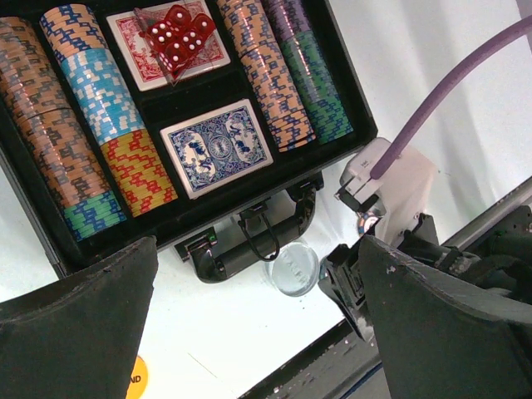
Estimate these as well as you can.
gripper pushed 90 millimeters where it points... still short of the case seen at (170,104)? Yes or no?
yes
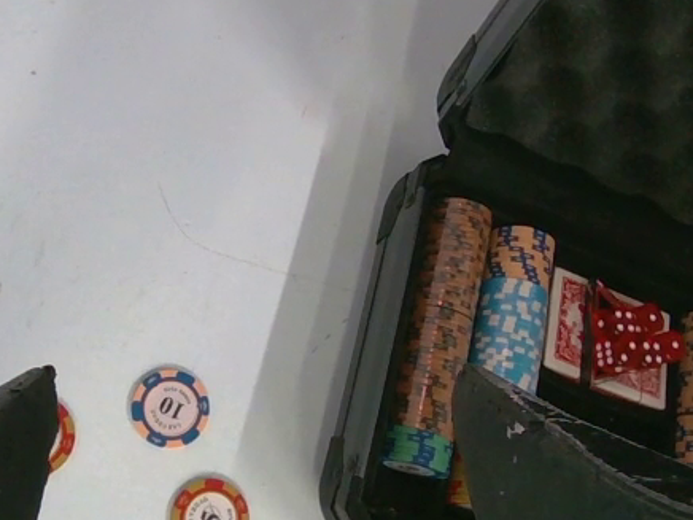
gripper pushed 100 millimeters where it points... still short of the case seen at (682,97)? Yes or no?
yes
